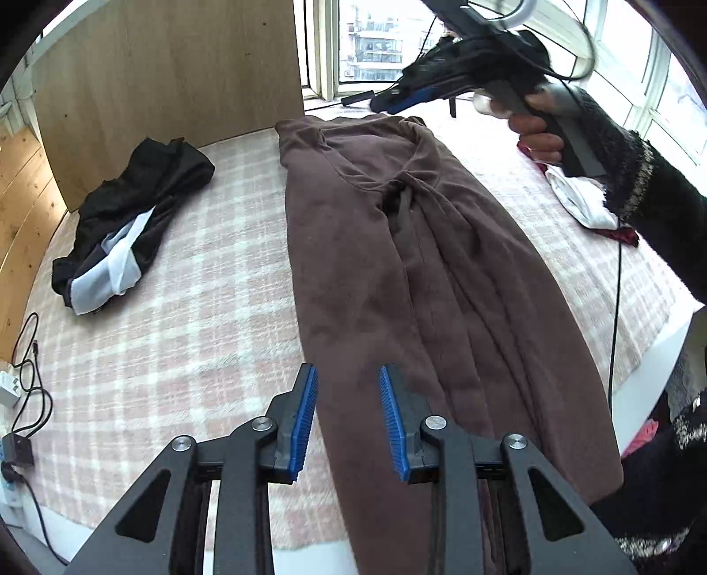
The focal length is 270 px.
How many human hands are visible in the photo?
One hand
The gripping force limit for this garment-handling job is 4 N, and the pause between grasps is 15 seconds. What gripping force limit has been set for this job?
The gripping force limit is set to 4 N.
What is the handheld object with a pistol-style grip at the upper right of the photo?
A black handheld gripper device
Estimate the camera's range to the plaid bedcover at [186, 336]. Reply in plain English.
8.4 inches from the camera.
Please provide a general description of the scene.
A table with a checkered covering stands beside bright windows, with several pieces of fabric lying on it. A gripper extends into view from the bottom edge, while a person on the right holds a dark device above the table.
